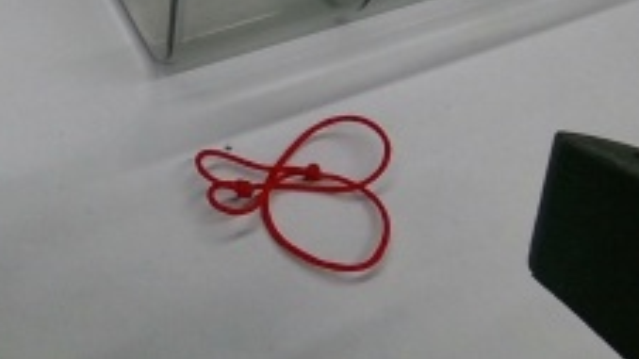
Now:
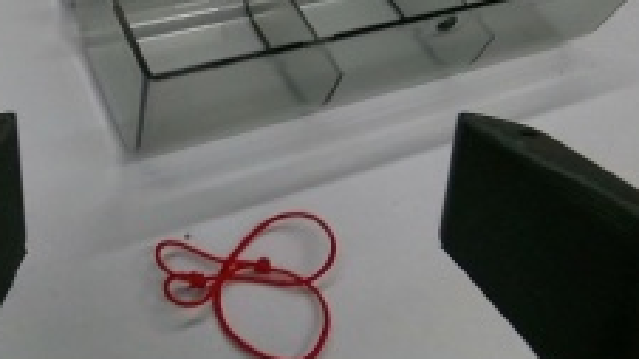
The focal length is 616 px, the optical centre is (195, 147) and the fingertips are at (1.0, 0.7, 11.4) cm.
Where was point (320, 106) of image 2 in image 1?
[358, 11]
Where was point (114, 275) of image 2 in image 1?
[153, 188]
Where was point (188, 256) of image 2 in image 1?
[231, 166]
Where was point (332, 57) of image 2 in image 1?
out of view
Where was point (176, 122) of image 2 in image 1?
[207, 33]
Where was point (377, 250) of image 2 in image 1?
[434, 153]
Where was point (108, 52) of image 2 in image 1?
out of view
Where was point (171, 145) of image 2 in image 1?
[203, 58]
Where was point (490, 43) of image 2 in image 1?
out of view
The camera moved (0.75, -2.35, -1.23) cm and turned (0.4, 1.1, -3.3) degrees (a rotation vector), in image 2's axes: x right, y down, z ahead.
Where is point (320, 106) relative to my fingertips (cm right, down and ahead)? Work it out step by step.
Same point in image 1: (358, 11)
Lens distortion: small
Corrected for the turn = (358, 11) rotated by (-0.4, -1.1, 3.3) degrees = (353, 25)
Shift in y = 25 − 106 = -81 px
Pixels from centre = 25 − 147 = -122 px
Depth = (focal length × move down − pixels from centre × move ahead) / shift = (616 × (-2.35) − (-122) × (-1.23)) / (-81) = (-1447.6 − 150.06) / (-81) = -1597.66 / (-81) = 19.7 cm
Right of the camera = (x − centre x) × depth / focal length = (320 − 195) × 19.7 / 616 = 4.0 cm
Down from the camera = (y − centre y) × depth / focal length = (106 − 147) × 19.7 / 616 = -1.3 cm
Offset = (right, down, depth) − fingertips = (4.0, -1.3, 19.7) − (1.0, 0.7, 11.4) = (3.0, -2.0, 8.3) cm
Is that point where the fingertips would close? no
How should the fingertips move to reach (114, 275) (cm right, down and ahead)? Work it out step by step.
Same point in image 1: (153, 188)
Lens distortion: small
Corrected for the turn = (153, 188) rotated by (-0.4, -1.1, 3.3) degrees = (139, 190)
Shift in y = 190 − 275 = -85 px
Pixels from centre = 190 − 147 = 43 px
Depth = (focal length × move down − pixels from centre × move ahead) / shift = (616 × (-2.35) − 43 × (-1.23)) / (-85) = (-1447.6 − (-52.89)) / (-85) = -1394.71 / (-85) = 16.4 cm
Right of the camera = (x − centre x) × depth / focal length = (114 − 195) × 16.4 / 616 = -2.2 cm
Down from the camera = (y − centre y) × depth / focal length = (275 − 147) × 16.4 / 616 = 3.4 cm
Offset = (right, down, depth) − fingertips = (-2.2, 3.4, 16.4) − (1.0, 0.7, 11.4) = (-3.2, 2.7, 5.0) cm
Is that point where the fingertips would close? no
